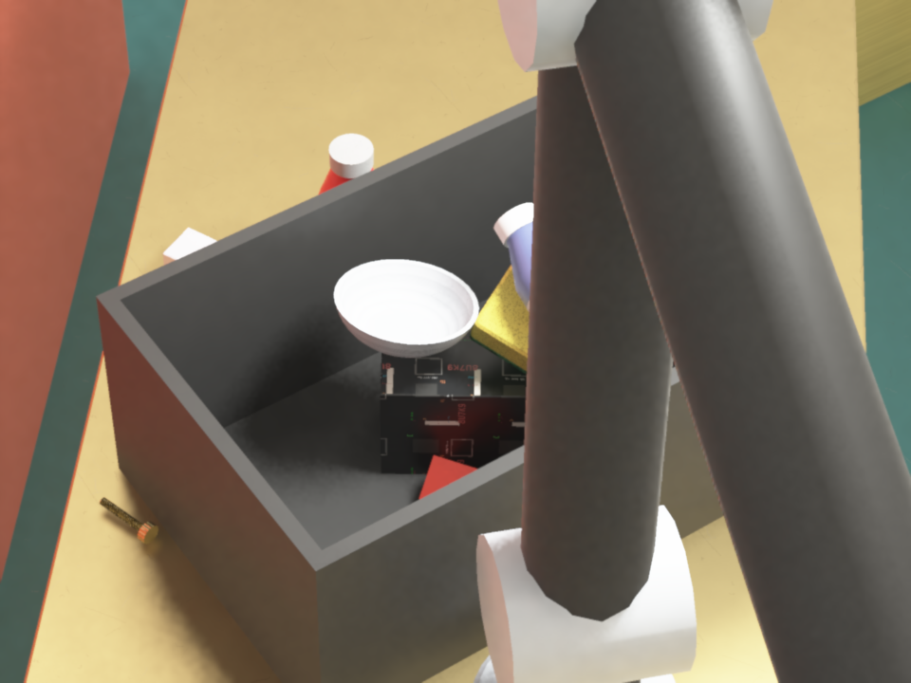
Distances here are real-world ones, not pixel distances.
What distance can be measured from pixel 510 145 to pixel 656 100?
2.183 feet

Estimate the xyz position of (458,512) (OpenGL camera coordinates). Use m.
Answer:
(0.002, -0.102, -1.531)

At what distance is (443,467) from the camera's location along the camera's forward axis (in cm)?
171.0

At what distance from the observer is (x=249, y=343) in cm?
172.8

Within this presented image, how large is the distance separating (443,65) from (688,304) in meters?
0.995

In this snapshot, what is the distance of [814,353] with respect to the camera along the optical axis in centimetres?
103.5

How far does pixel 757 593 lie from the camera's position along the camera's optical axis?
101.9 cm

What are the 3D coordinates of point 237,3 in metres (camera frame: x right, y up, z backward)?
(-0.175, 0.272, -2.077)

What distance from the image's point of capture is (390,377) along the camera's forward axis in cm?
169.5

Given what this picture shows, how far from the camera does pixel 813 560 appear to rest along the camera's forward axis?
99.8 centimetres

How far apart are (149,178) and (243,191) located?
0.072 metres

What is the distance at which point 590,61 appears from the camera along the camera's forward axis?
44.34 inches

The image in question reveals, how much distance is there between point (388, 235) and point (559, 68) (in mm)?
561

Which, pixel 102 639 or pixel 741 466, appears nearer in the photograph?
pixel 741 466

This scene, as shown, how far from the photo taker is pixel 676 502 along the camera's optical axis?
167.9 centimetres

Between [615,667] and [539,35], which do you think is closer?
[539,35]

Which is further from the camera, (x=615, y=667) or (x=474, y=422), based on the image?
(x=474, y=422)
